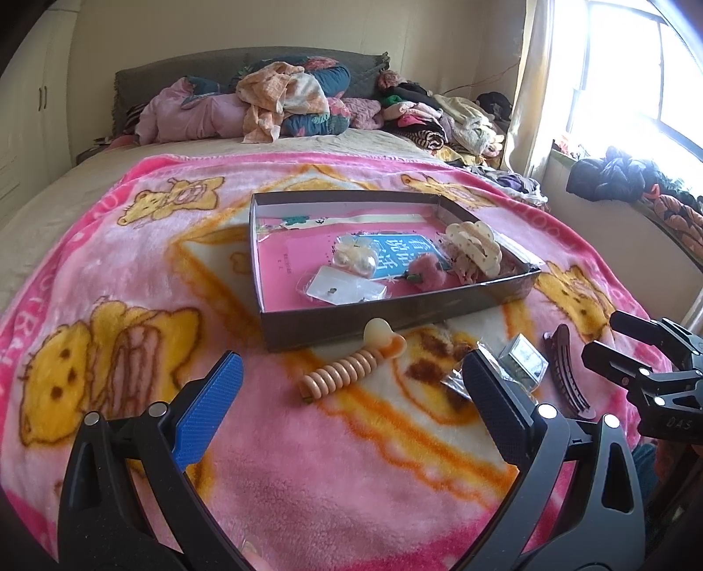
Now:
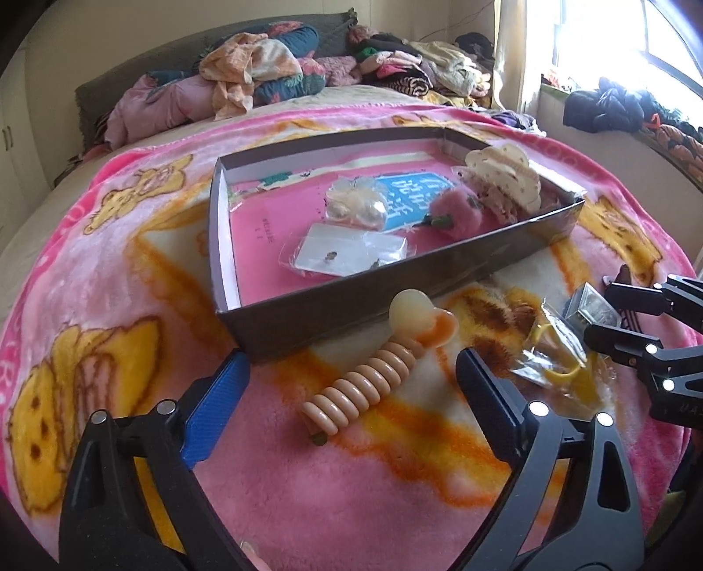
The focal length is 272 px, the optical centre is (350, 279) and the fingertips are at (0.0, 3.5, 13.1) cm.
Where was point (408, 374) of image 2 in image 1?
[370, 371]
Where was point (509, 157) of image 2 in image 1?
[480, 232]
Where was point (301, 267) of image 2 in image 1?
[310, 294]
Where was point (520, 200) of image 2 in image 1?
[481, 267]
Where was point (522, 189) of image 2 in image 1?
[484, 259]
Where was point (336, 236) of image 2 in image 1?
[338, 277]
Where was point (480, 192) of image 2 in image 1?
[453, 257]
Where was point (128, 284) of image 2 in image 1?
[169, 280]
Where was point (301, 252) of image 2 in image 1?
[311, 284]
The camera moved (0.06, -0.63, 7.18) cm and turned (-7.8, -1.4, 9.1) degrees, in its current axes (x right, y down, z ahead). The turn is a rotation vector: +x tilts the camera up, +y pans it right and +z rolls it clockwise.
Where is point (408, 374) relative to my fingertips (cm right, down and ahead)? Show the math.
Same point in image 1: (370, 371)
Lens distortion: small
Corrected for the turn = (370, 371) rotated by (7.8, 1.4, -9.1) degrees = (387, 327)
Disparity in y = 327 - 374 = -47 px
Pixels from centre = 327 - 279 = 48 px
Depth = (focal length · move down - pixels from centre · move ahead) / disparity = (272 · (-0.63) - 48 · 7.18) / (-47) = (-171.36 - 344.64) / (-47) = -516 / (-47) = 11.0 cm
Right of the camera ≈ 2.5 cm
Down from the camera ≈ 4.1 cm
From the fingertips = (right, down, depth) - fingertips = (2.5, 4.1, 11.0) - (0.0, 3.5, 13.1) = (2.5, 0.6, -2.1) cm
If I closed now, would that point be between the fingertips? maybe
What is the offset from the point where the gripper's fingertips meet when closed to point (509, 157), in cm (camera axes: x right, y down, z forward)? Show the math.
Same point in image 1: (480, 232)
Lens distortion: too large to triangulate
Depth ≈ 18.5 cm
Right of the camera ≈ 13.6 cm
Down from the camera ≈ -10.4 cm
From the fingertips = (right, down, depth) - fingertips = (13.6, -10.4, 18.5) - (0.0, 3.5, 13.1) = (13.6, -13.9, 5.4) cm
If I closed now, would that point be between the fingertips? no
